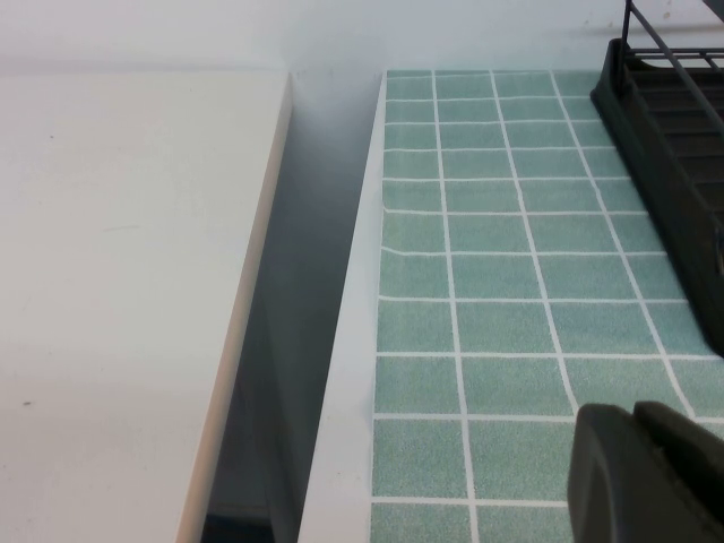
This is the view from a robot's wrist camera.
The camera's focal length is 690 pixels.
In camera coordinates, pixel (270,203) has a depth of 0.529 m.
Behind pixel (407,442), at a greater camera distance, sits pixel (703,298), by 0.048 m.
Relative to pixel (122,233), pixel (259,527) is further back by 0.584 m.
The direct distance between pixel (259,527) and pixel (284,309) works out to 0.404 m.
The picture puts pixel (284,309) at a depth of 0.847 m.
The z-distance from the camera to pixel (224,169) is 0.534 m.
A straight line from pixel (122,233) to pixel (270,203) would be 0.113 m long.
